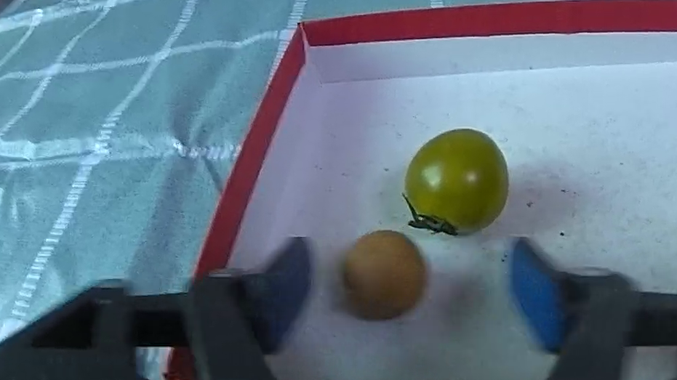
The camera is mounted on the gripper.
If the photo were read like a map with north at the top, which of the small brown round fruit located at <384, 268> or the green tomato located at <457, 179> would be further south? The small brown round fruit.
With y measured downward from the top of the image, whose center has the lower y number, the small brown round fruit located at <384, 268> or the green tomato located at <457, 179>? The green tomato.
